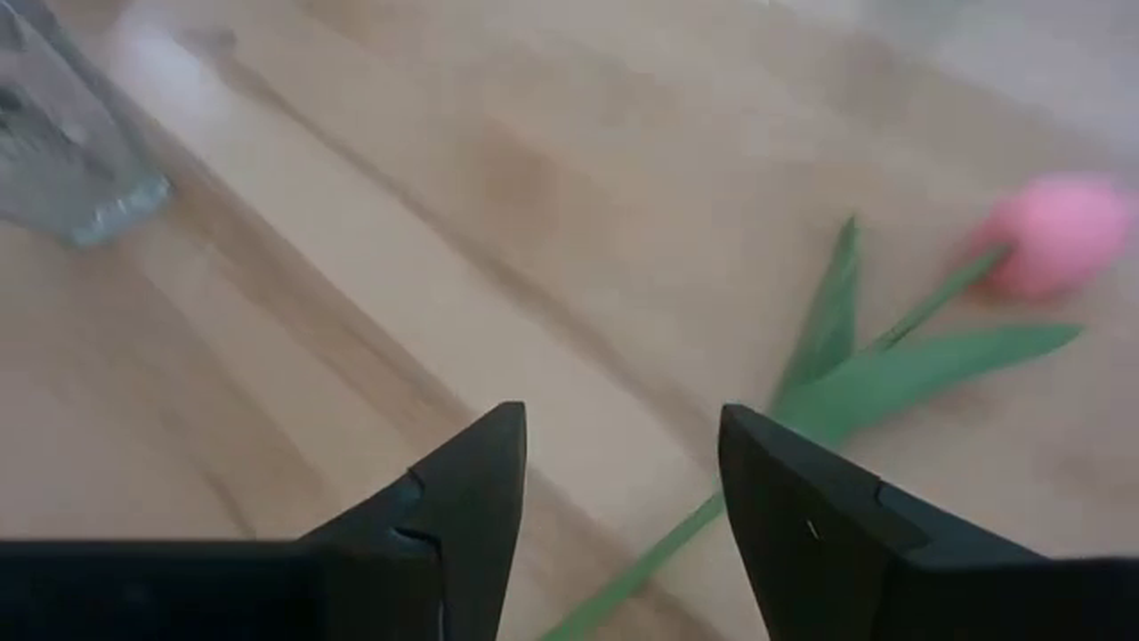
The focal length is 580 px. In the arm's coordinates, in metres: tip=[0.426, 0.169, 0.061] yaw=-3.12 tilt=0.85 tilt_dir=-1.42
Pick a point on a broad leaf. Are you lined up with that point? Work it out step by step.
Broad leaf: pixel (883, 381)
Where the gripper would land if lowered vertically: (640, 492)
Error right in the image ≈ 0.068 m
Error up in the image ≈ 0.025 m
Image right, in the arm's axes = (cos(yaw), sin(yaw)) = (cos(-3.12), sin(-3.12)) = (-1.000, -0.022)
Image up, in the arm's axes = (-sin(yaw), cos(yaw)) = (0.022, -1.000)
Move = error right · image right + error up · image up = 0.068 · (-1.000, -0.022) + 0.025 · (0.022, -1.000) = (-0.067, -0.026) m
Goal = tip + move = (0.426, 0.169) + (-0.067, -0.026) = (0.359, 0.143) m
Distance to move = √((-0.067)² + (-0.026)²) = 0.072 m
Lined up (within 0.02 m)? 0.072 ≥ 0.02, so no
